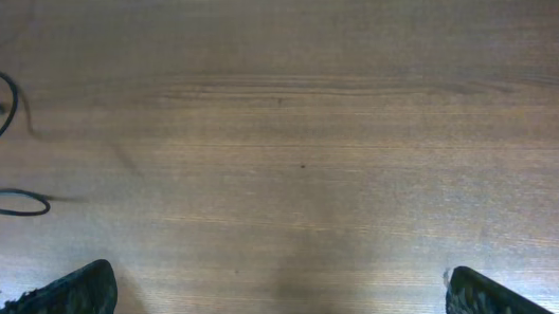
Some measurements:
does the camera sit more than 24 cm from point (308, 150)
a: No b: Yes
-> b
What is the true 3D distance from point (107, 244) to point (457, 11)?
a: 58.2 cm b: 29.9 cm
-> a
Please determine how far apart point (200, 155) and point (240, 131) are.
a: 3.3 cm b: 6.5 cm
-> b
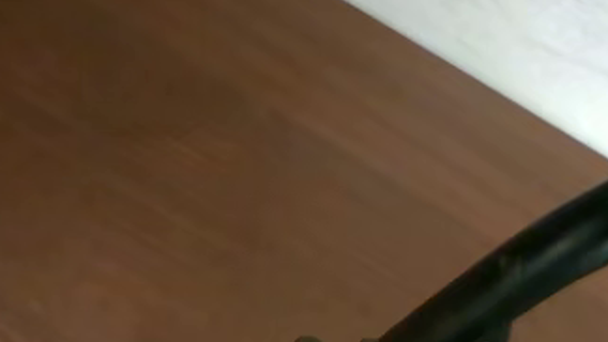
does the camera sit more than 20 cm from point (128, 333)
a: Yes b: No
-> a
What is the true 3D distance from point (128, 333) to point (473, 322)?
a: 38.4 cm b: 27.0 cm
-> a
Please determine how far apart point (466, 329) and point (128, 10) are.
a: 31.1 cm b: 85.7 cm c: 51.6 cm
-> c
